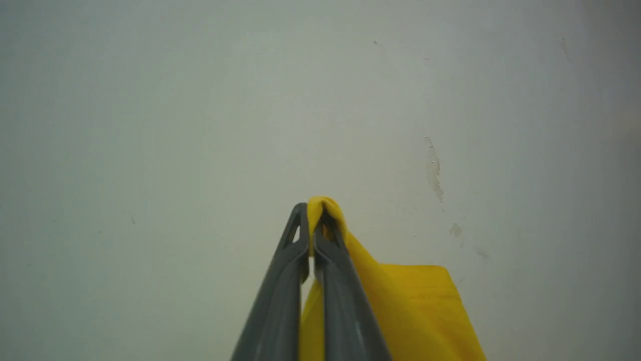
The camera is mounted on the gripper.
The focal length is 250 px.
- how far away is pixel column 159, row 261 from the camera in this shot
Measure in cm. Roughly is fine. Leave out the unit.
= 25
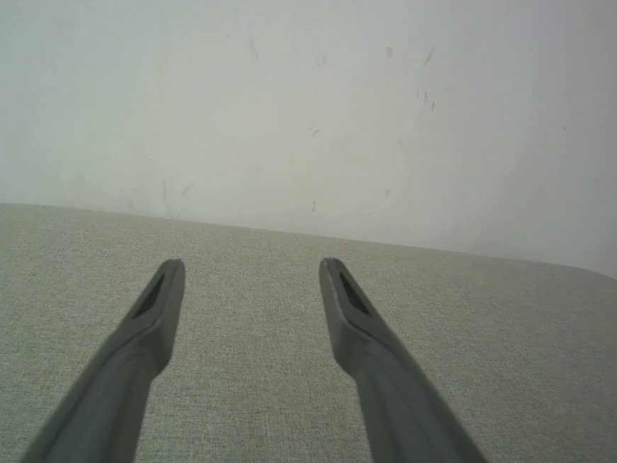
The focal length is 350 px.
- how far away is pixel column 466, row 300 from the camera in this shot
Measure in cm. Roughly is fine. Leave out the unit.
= 36
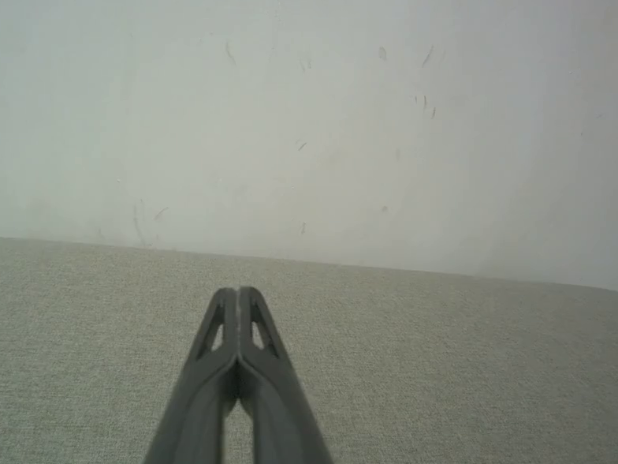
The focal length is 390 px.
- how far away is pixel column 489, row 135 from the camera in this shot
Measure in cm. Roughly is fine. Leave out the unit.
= 59
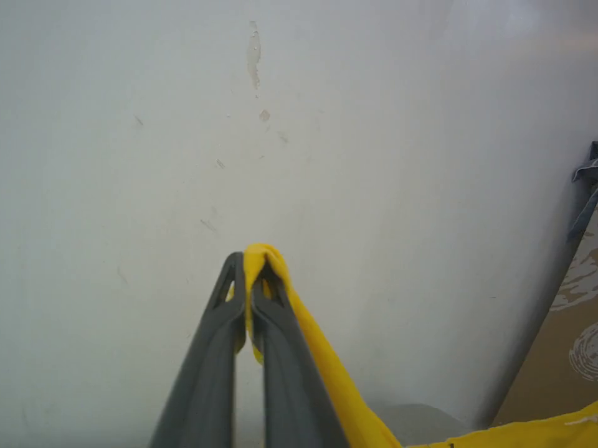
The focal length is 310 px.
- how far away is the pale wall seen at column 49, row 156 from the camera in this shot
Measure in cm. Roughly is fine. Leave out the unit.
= 34
